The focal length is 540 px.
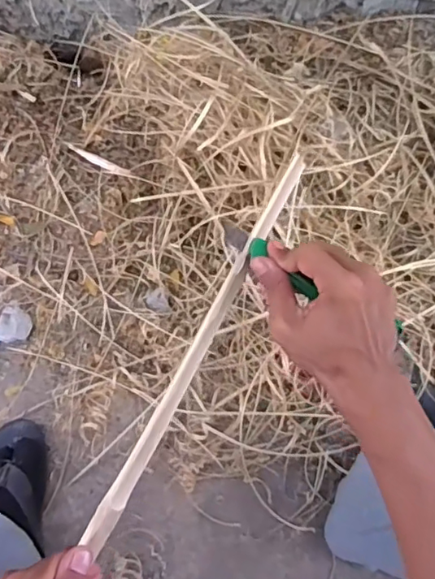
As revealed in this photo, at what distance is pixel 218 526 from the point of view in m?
0.79

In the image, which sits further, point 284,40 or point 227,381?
point 284,40

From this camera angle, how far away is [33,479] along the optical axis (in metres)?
0.78

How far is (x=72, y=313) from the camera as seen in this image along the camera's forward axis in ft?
2.90

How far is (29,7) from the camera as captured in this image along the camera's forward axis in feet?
3.13

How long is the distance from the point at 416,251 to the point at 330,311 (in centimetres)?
56.9

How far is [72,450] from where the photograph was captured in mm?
815

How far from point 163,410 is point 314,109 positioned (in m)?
0.61

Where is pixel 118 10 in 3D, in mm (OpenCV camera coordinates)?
(-180, -507, 965)

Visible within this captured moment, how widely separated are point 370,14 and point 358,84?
0.14m

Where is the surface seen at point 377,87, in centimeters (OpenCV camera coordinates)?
(28.7, -36.3, 95.8)

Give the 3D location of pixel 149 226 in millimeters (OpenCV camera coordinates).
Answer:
(-115, -107, 909)

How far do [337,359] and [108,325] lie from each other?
0.55 meters

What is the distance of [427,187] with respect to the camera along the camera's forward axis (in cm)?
90.2

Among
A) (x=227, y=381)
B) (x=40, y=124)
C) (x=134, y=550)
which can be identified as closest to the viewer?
(x=134, y=550)

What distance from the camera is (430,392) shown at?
0.84 meters

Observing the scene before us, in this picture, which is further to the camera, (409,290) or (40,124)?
(40,124)

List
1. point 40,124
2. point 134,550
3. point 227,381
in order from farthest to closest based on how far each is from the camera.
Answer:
point 40,124
point 227,381
point 134,550

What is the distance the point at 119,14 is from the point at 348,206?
1.806 feet

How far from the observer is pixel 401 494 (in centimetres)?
36.9

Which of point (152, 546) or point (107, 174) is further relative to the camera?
point (107, 174)

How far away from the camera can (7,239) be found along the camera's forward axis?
2.982ft

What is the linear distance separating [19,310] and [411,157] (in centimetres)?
70.4
